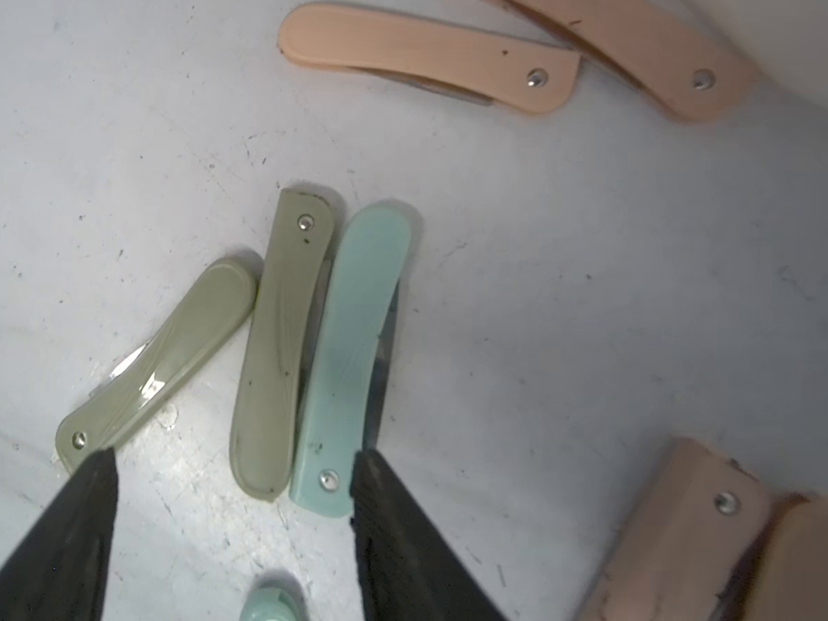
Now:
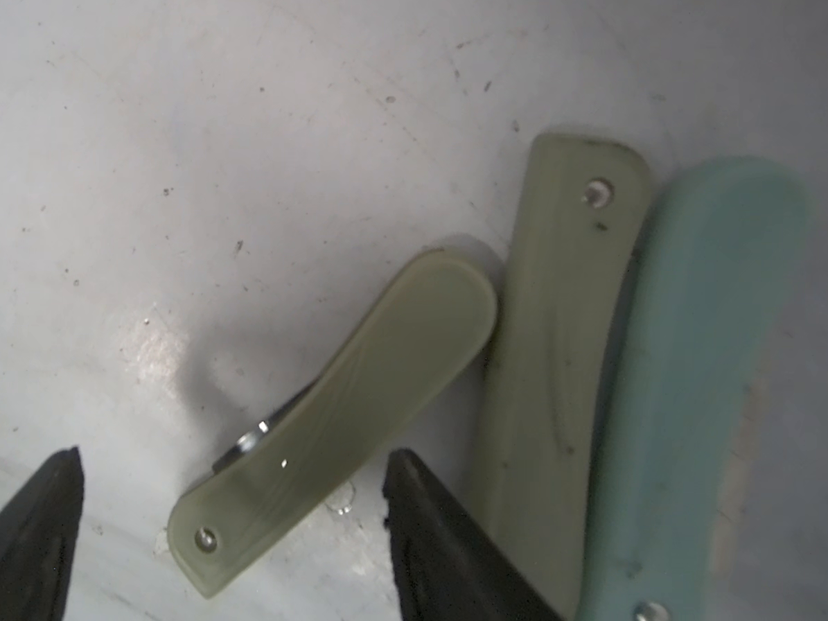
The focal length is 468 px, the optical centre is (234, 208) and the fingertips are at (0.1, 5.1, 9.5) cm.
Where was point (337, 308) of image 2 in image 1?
[175, 293]
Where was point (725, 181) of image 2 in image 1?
[370, 217]
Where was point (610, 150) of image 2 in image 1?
[311, 198]
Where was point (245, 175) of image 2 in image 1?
[128, 209]
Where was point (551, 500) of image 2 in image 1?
[274, 405]
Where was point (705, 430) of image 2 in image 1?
[356, 360]
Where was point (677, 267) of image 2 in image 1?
[345, 265]
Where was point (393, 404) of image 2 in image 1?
[194, 351]
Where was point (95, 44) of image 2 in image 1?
[47, 125]
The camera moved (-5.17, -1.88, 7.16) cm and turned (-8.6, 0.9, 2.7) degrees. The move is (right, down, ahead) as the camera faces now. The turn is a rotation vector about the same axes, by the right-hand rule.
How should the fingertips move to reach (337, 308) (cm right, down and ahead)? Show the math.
Same point in image 1: (175, 293)
Lens distortion: small
Without the rotation = (175, 293) rotated by (8.6, -0.9, -2.7) degrees = (171, 225)
Disparity in x = 171 − 337 = -166 px
Pixels from centre = 171 − 234 = -63 px
Depth = (focal length × move right − pixels from centre × move ahead) ÷ disparity = (468 × (-5.17) − (-63) × 7.16) ÷ (-166) = (-2419.56 − (-451.08)) ÷ (-166) = -1968.48 ÷ (-166) = 11.9 cm
Right of the camera = (x − centre x) × depth ÷ focal length = (337 − 234) × 11.9 ÷ 468 = 2.6 cm
Down from the camera = (y − centre y) × depth ÷ focal length = (308 − 208) × 11.9 ÷ 468 = 2.5 cm
From the fingertips = (right, down, depth) − fingertips = (2.6, 2.5, 11.9) − (0.1, 5.1, 9.5) = (2.5, -2.6, 2.4) cm
Between the fingers? no
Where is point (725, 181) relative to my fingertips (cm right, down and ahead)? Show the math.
Same point in image 1: (370, 217)
Lens distortion: small
Without the rotation = (370, 217) rotated by (8.6, -0.9, -2.7) degrees = (362, 140)
Disparity in x = 362 − 725 = -363 px
Pixels from centre = 362 − 234 = 128 px
Depth = (focal length × move right − pixels from centre × move ahead) ÷ disparity = (468 × (-5.17) − 128 × 7.16) ÷ (-363) = (-2419.56 − 916.48) ÷ (-363) = -3336.04 ÷ (-363) = 9.2 cm
Right of the camera = (x − centre x) × depth ÷ focal length = (725 − 234) × 9.2 ÷ 468 = 9.7 cm
Down from the camera = (y − centre y) × depth ÷ focal length = (181 − 208) × 9.2 ÷ 468 = -0.5 cm
From the fingertips = (right, down, depth) − fingertips = (9.7, -0.5, 9.2) − (0.1, 5.1, 9.5) = (9.6, -5.6, -0.3) cm
Between the fingers? no
